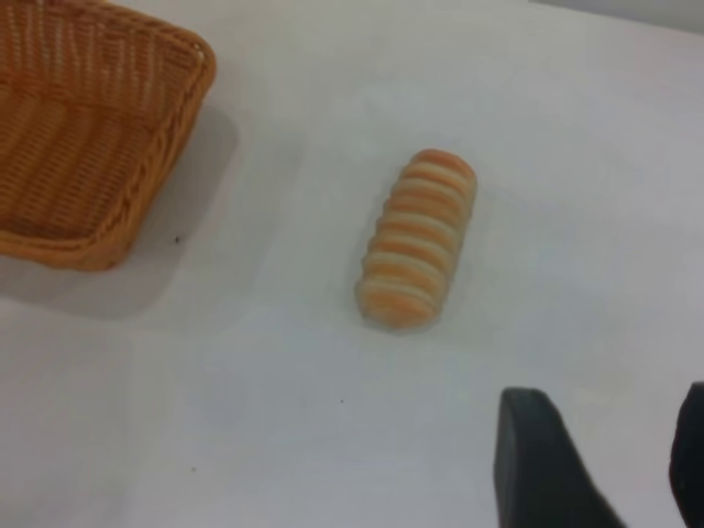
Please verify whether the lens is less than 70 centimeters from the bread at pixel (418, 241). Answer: Yes.
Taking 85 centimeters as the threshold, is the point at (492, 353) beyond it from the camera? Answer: No.
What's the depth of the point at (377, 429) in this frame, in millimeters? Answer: 445 millimeters.
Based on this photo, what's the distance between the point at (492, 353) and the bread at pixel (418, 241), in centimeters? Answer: 9.5 centimeters.
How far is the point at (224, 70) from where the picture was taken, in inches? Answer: 23.5 inches.
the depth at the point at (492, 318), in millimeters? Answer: 484 millimeters.
